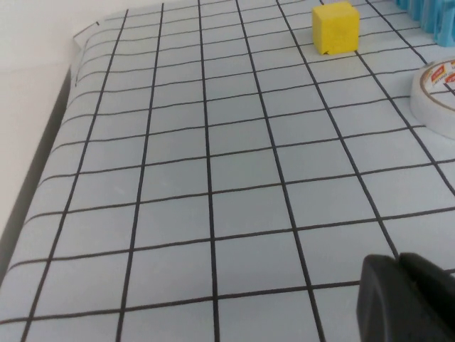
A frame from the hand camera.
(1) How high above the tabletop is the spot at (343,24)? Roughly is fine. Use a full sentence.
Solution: Measured up from the tabletop, the spot at (343,24) is at 0.03 m.
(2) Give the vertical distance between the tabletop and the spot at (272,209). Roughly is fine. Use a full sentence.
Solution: Measured up from the tabletop, the spot at (272,209) is at 0.00 m.
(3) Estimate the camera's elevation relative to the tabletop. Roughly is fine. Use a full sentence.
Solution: The lens's height over the tabletop is 0.19 m.
